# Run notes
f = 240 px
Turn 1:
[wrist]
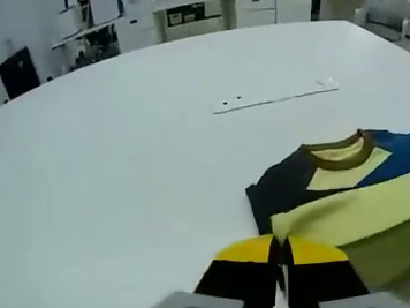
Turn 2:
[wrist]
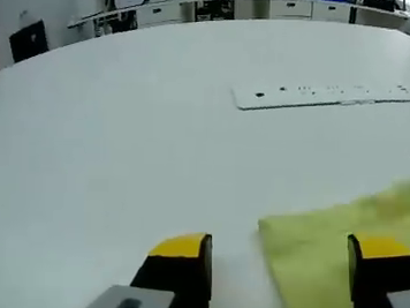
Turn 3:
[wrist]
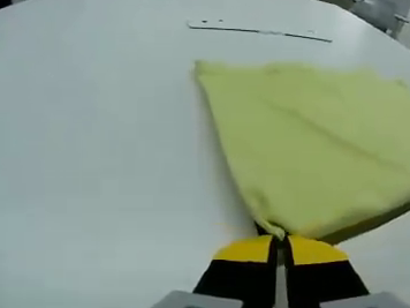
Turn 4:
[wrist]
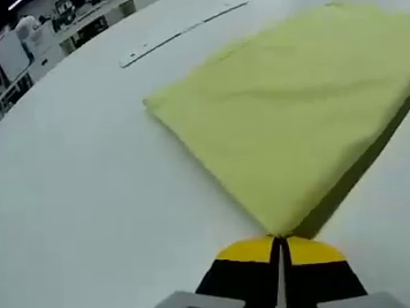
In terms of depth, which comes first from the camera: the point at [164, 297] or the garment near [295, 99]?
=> the point at [164, 297]
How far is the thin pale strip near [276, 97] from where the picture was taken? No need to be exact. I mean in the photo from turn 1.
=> around 50 centimeters
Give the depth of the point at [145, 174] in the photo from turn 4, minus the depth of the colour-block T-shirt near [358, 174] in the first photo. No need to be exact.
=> -9 centimeters
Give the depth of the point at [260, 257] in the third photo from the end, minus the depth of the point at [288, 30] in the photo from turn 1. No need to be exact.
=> -71 centimeters
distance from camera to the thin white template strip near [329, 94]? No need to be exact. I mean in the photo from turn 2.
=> around 27 centimeters
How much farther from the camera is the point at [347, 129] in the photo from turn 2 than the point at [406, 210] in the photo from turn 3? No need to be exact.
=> 8 centimeters
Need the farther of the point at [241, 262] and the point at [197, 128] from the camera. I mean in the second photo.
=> the point at [197, 128]
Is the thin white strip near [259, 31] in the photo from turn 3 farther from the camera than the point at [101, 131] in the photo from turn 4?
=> yep
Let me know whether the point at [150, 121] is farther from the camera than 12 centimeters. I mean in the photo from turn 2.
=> yep
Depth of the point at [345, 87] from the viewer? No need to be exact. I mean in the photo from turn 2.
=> around 29 centimeters
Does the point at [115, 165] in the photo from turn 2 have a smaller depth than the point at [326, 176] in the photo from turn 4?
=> nope
